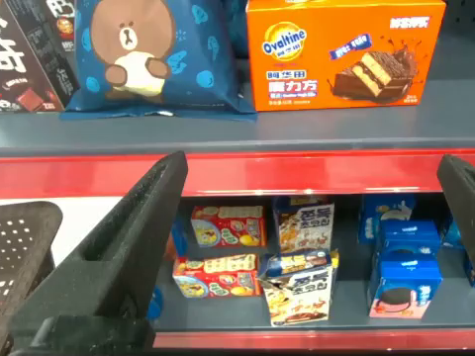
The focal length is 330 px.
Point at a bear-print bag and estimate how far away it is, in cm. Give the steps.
Position in the image: (148, 49)
Edge pixels: (74, 56), (233, 56)
Size in the image = 233 - 74 = 159 px
Real size ≈ 14.6 cm
Depth = focal length × real size / size in the image = 330 × 14.6 / 159 = 30.3 cm
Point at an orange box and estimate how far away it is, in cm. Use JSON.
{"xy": [344, 54], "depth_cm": 30.5}
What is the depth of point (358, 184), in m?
0.31
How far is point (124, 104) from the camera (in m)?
0.33
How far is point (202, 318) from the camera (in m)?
0.60
